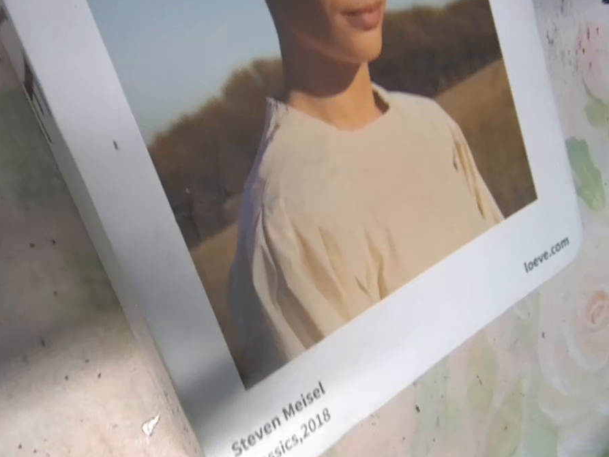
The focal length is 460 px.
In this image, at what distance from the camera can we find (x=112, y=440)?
146 millimetres

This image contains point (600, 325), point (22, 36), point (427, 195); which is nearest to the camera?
point (22, 36)

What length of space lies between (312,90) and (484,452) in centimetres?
20.7

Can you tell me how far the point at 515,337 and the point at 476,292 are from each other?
115 millimetres

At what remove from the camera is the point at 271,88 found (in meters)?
0.125

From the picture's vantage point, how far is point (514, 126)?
0.174 meters

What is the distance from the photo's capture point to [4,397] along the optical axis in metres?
0.128

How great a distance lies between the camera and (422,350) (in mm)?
154

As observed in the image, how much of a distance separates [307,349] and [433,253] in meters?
0.052

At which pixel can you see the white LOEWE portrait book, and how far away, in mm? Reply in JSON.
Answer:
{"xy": [303, 120], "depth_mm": 130}

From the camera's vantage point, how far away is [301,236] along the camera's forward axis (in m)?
0.130

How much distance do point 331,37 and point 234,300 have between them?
74 millimetres

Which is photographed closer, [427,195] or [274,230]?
[274,230]

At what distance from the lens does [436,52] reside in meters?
0.154

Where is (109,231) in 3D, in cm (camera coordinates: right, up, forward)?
(-4.7, -0.1, 10.4)

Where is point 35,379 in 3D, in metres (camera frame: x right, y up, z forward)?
(-0.087, -0.045, 0.133)

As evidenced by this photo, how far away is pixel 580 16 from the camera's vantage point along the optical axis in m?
0.295

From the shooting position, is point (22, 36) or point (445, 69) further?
point (445, 69)
